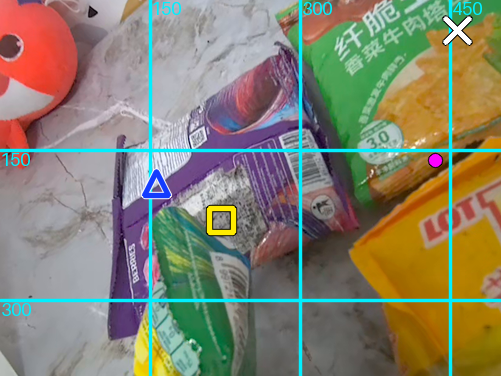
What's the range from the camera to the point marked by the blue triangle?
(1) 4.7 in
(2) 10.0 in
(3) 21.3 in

2

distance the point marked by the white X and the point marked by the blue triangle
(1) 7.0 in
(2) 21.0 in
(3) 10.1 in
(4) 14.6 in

1

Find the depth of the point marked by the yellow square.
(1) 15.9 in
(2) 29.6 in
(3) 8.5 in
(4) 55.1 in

3

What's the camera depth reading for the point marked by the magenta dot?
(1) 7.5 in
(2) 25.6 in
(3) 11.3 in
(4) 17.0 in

1

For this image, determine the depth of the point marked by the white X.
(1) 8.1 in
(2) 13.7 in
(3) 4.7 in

1

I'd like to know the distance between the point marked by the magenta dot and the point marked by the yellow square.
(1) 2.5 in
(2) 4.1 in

2

